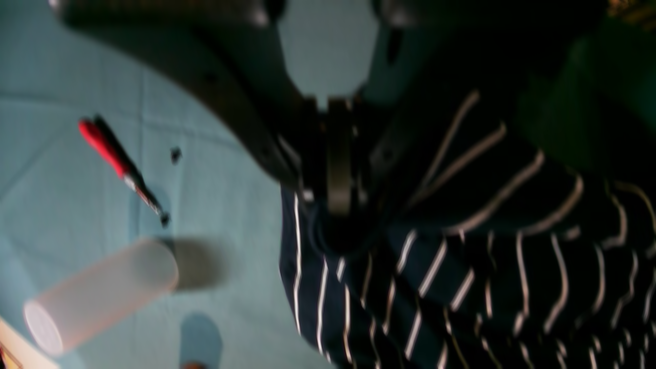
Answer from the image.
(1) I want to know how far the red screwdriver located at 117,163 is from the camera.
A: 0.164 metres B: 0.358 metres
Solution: B
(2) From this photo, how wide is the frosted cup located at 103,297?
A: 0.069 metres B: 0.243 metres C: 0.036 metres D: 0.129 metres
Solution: A
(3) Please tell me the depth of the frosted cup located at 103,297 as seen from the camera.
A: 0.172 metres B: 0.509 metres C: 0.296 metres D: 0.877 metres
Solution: C
